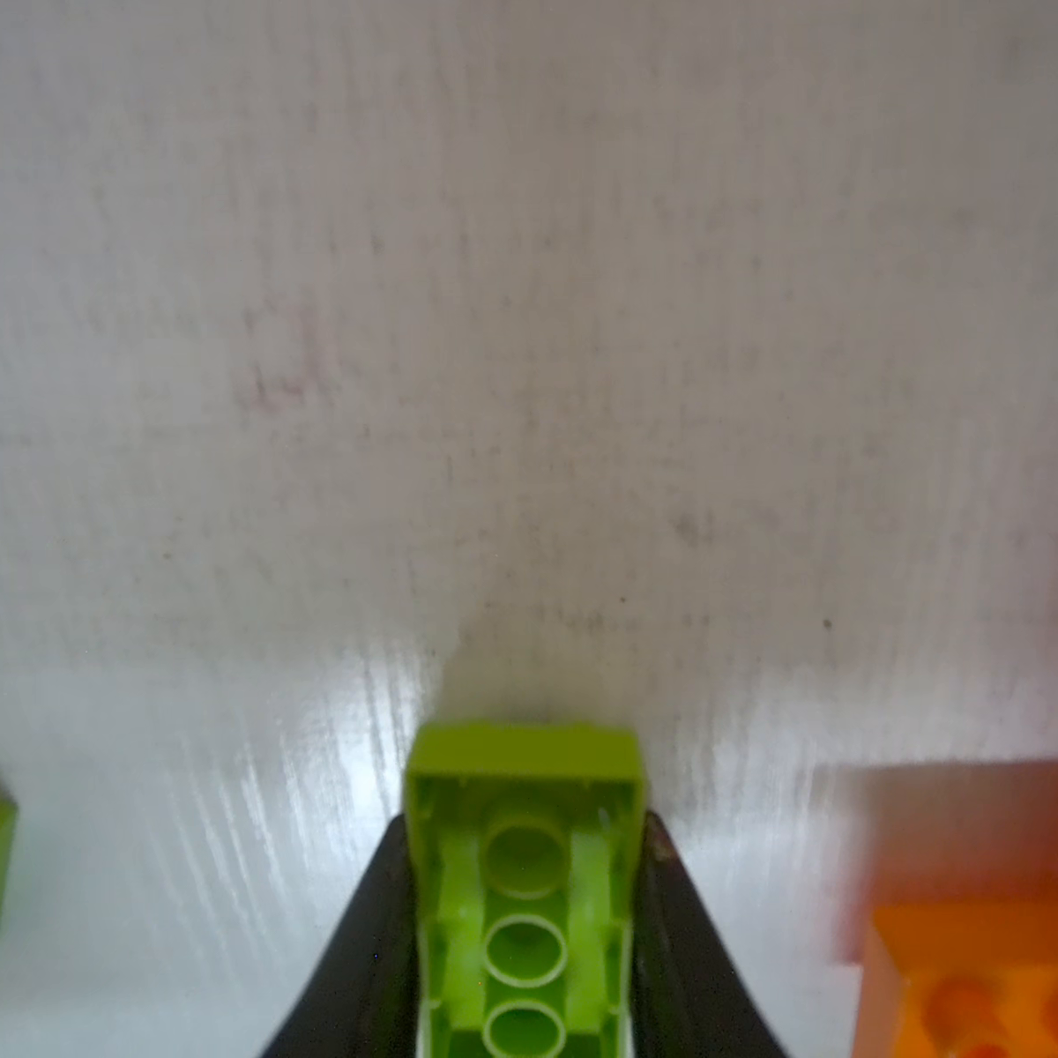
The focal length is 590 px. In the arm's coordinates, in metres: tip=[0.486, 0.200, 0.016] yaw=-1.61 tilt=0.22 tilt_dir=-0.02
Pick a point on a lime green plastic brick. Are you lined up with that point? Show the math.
Lime green plastic brick: at (522, 917)
Spot straight below the gripper: (529, 855)
Gap right in the image ≈ -0.001 m
Gap up in the image ≈ 0.001 m
Image right, in the arm's axes = (cos(yaw), sin(yaw)) = (cos(-1.61), sin(-1.61)) = (-0.039, -0.999)
Image up, in the arm's axes = (-sin(yaw), cos(yaw)) = (0.999, -0.039)
Move = gap right · image right + gap up · image up = -0.001 · (-0.039, -0.999) + 0.001 · (0.999, -0.039) = (0.001, 0.001) m
Goal = tip + move = (0.486, 0.200) + (0.001, 0.001) = (0.487, 0.201) m
Length of the move = √(0.001² + 0.001²) = 0.001 m
Lined up (within 0.02 m)? 0.001 < 0.02, so yes
